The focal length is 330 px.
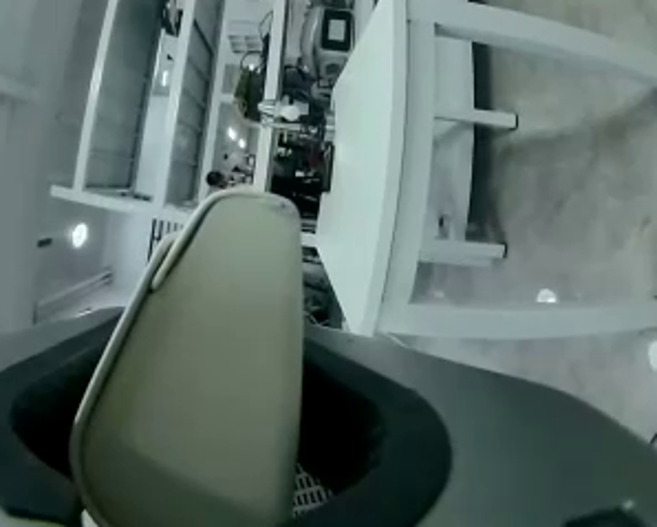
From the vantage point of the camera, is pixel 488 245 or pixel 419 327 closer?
pixel 419 327

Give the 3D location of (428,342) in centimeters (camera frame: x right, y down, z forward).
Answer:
(55.2, 44.2, 199.1)

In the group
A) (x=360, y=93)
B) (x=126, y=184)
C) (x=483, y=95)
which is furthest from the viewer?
(x=126, y=184)

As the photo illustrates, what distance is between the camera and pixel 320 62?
1388mm

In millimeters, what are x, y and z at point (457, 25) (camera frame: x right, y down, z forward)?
(236, -353, 460)

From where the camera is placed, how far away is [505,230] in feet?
4.515

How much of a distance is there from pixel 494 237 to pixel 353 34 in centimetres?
108.0

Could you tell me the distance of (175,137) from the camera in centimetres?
120.7

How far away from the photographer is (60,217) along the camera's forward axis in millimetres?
4540

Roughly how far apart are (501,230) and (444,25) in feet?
3.594

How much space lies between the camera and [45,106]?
1.546 metres

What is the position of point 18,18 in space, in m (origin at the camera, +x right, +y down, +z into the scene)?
(-1.972, -1.503, 1.114)

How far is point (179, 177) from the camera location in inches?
58.44

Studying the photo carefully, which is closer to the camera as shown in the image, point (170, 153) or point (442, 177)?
point (170, 153)

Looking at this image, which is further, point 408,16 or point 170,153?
point 170,153

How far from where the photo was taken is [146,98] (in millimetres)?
1604

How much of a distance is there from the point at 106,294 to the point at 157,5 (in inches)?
267.90

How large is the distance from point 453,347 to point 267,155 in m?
1.277

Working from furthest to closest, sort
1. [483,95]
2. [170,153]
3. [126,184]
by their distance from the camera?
[126,184], [483,95], [170,153]

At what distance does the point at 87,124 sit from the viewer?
110.0 centimetres

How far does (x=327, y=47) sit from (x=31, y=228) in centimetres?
231.1

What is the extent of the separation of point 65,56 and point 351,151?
91.37 inches

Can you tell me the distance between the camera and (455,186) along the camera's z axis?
1.427m
